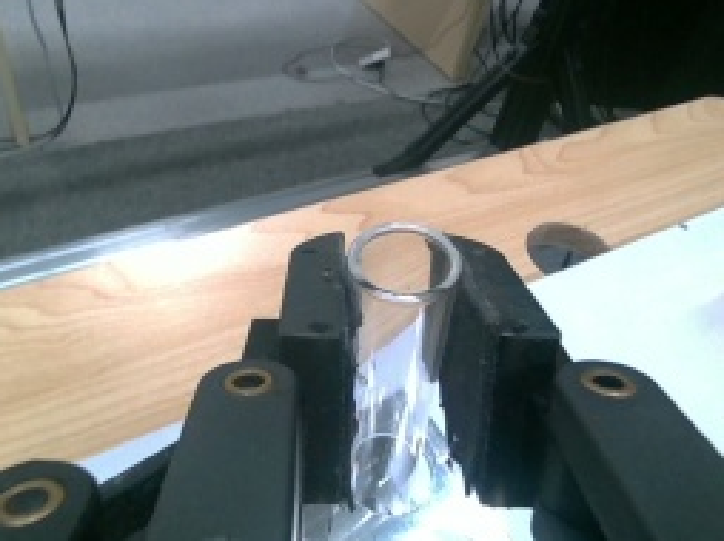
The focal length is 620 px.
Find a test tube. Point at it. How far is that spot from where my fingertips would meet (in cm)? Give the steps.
Where the fingertips would meet: at (383, 314), depth ≈ 11.2 cm
Test tube: at (414, 317), depth ≈ 8.7 cm
Ahead = object depth − fingertip depth = 8.7 − 11.2 = -2.5 cm
Right of the fingertips ≈ 0.2 cm
Down from the fingertips ≈ -0.1 cm
Distance = √(ahead² + right² + down²) = √((-2.5)² + 0.2² + (-0.1)²) = 2.5 cm
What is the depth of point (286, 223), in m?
0.31
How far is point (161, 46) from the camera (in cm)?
176.7
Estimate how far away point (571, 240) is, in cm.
32.7
